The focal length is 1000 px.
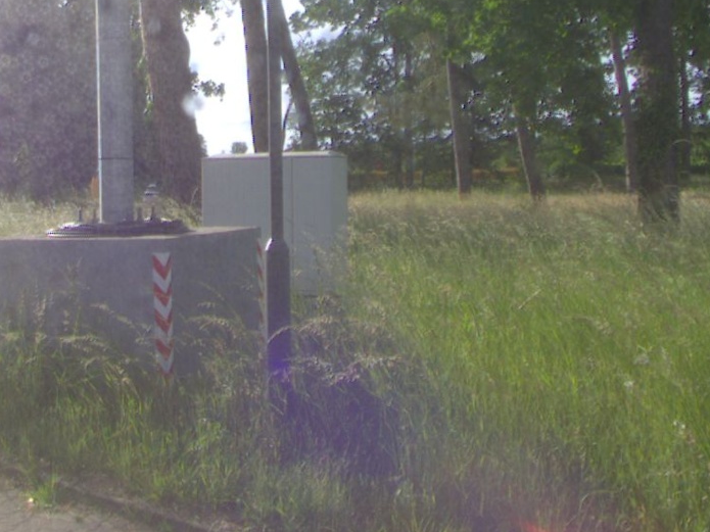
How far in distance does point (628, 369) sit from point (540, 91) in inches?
520

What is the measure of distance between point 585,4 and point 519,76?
59.1 inches

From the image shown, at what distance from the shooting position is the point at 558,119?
19754 mm

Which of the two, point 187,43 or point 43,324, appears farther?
point 187,43

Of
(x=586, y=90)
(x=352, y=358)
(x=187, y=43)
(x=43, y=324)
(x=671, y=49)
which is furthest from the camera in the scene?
(x=586, y=90)

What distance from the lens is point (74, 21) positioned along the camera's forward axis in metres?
18.7

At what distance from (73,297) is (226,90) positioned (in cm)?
1854

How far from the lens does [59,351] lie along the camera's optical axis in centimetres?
544

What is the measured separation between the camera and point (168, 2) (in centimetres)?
1240

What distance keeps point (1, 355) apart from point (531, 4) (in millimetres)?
12955

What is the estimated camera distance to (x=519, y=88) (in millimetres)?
17910

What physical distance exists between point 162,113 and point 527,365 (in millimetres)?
7546

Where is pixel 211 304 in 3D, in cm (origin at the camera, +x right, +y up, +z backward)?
(-84, -22, -587)

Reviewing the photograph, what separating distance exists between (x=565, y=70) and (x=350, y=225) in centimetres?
1213

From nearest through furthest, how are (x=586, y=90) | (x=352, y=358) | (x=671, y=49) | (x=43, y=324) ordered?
(x=43, y=324) → (x=352, y=358) → (x=671, y=49) → (x=586, y=90)

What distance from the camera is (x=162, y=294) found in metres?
5.42

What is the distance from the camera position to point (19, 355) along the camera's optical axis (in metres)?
5.58

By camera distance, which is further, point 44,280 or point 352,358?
point 352,358

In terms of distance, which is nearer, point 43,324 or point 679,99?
point 43,324

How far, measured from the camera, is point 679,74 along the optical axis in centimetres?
1708

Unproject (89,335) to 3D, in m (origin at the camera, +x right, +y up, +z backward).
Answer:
(-1.45, -0.38, -5.40)

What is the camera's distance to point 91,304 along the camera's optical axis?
551cm

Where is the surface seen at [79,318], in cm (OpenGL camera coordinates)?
(-154, -29, -552)
